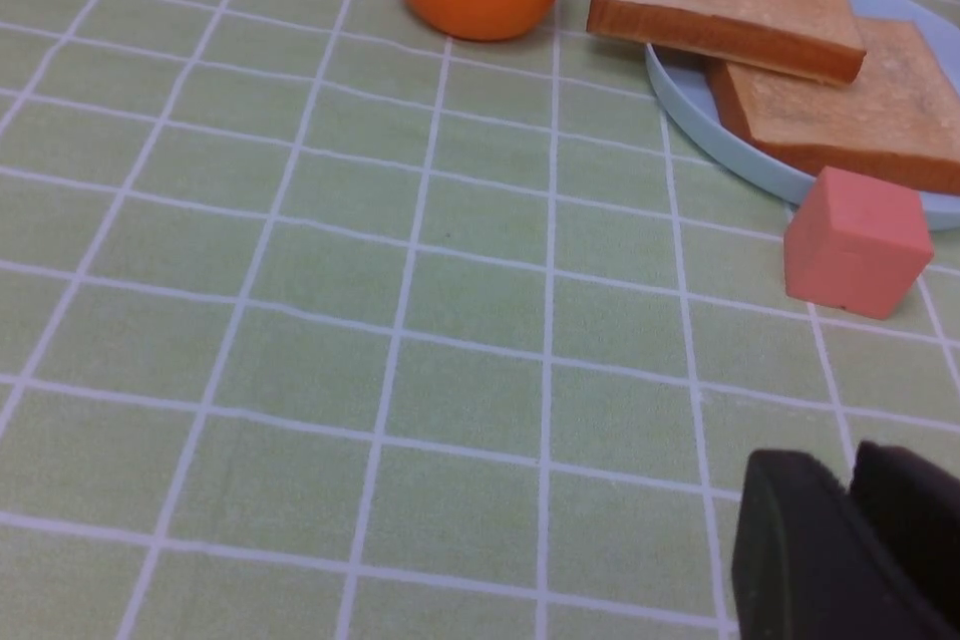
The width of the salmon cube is 1.9 in.
